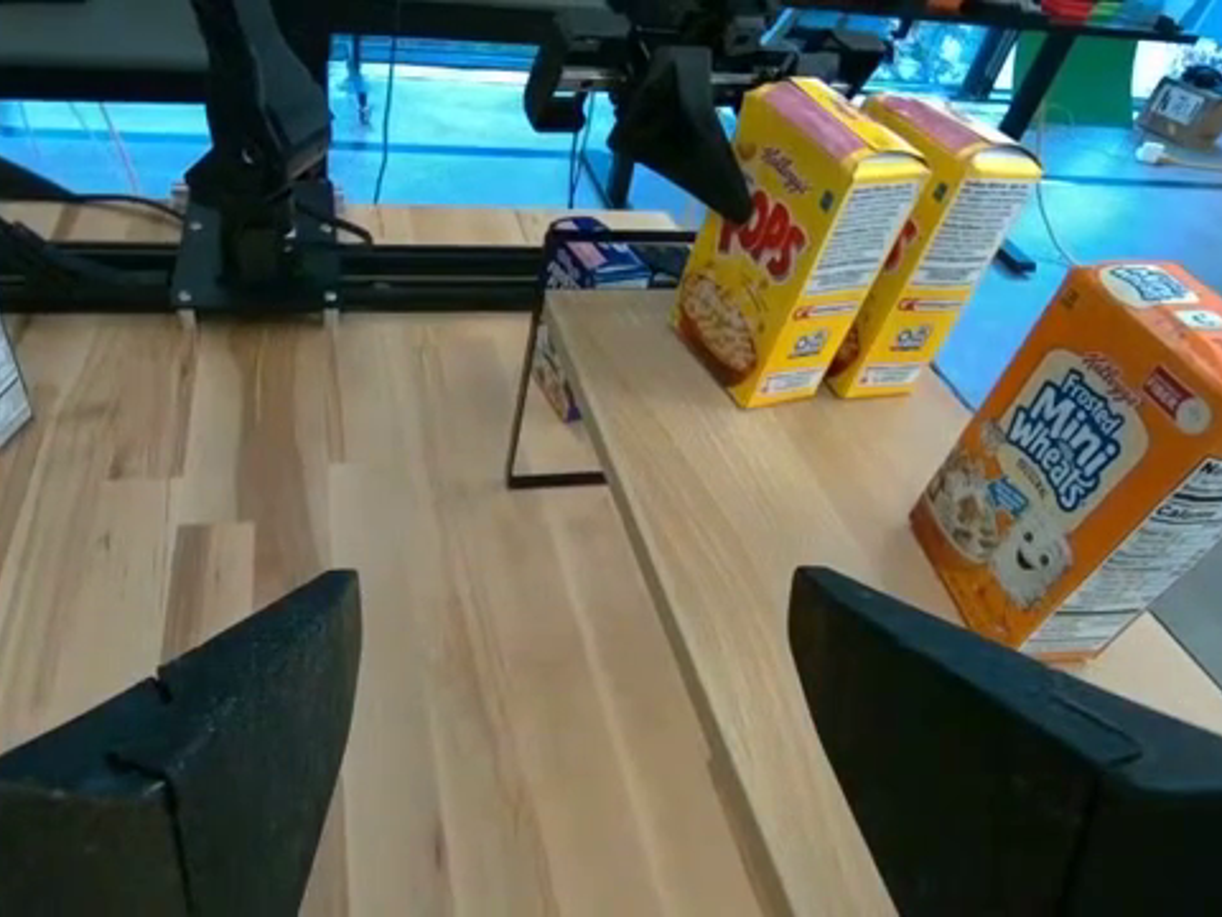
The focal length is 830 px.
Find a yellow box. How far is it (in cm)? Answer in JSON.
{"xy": [782, 268], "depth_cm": 34.6}
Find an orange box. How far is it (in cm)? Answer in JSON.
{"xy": [1134, 436], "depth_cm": 24.2}
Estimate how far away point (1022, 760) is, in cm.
6.4
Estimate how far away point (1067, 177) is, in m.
3.509
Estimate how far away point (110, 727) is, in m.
0.065
